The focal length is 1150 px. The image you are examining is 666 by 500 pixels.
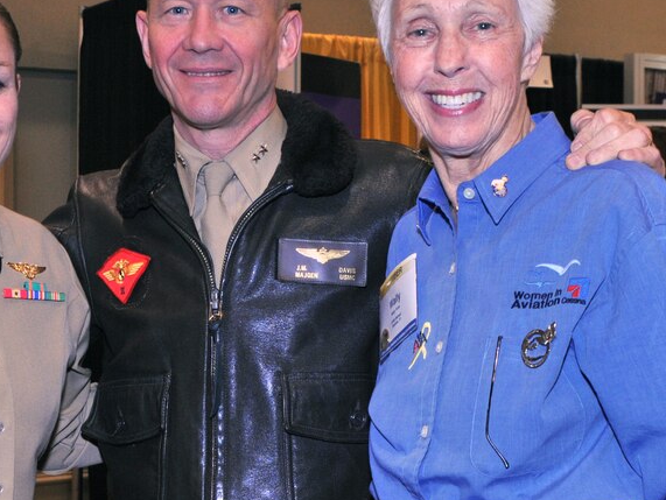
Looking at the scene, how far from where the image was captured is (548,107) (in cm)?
827

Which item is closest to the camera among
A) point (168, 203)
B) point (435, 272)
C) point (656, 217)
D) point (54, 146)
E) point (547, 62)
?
point (656, 217)

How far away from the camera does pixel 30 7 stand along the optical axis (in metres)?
6.67

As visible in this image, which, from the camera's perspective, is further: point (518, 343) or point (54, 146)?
point (54, 146)

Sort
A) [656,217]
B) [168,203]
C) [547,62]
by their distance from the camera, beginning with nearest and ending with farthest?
[656,217] → [168,203] → [547,62]

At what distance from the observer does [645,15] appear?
923 centimetres

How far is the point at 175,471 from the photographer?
1.77m

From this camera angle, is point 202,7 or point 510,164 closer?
point 510,164

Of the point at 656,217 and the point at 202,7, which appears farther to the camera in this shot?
the point at 202,7

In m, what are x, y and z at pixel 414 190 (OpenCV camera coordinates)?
(0.14, -0.10, 1.95)

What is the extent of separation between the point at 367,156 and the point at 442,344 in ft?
1.93

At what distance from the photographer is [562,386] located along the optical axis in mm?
1343

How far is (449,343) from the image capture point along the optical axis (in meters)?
1.45

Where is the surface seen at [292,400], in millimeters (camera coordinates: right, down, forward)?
(-63, 232, 1760)

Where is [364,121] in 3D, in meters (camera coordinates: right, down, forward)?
(0.20, -0.81, 7.36)

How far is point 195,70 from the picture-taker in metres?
1.89

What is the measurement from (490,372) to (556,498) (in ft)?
0.55

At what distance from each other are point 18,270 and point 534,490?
86 centimetres

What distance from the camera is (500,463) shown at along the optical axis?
1.34 meters

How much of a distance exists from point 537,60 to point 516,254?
0.37 meters

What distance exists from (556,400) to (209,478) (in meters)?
0.64

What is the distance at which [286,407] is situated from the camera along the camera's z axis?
176 cm

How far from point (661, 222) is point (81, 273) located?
1044 mm
